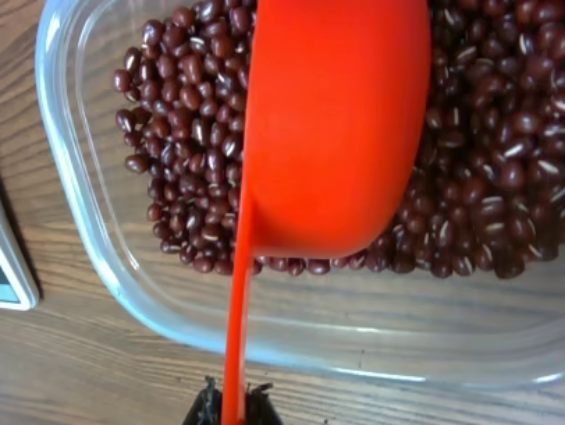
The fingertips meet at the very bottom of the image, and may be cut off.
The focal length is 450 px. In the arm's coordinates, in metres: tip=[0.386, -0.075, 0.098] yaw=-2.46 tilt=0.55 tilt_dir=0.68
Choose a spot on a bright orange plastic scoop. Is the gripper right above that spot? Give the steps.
Bright orange plastic scoop: pixel (341, 50)
Where the gripper would land: (387, 243)
Offset right in the picture ≈ 0.003 m
Offset up in the picture ≈ 0.070 m
Picture right, in the arm's axes = (cos(yaw), sin(yaw)) = (cos(-2.46), sin(-2.46)) = (-0.777, -0.630)
Picture up, in the arm's axes = (-sin(yaw), cos(yaw)) = (0.630, -0.777)
Move = offset right × picture right + offset up × picture up = 0.003 × (-0.777, -0.630) + 0.070 × (0.630, -0.777) = (0.042, -0.056) m
Target = tip + move = (0.386, -0.075) + (0.042, -0.056) = (0.428, -0.131) m
Distance to move = √(0.042² + (-0.056)²) = 0.070 m
Lined up (within 0.02 m)? 0.070 ≥ 0.02, so no
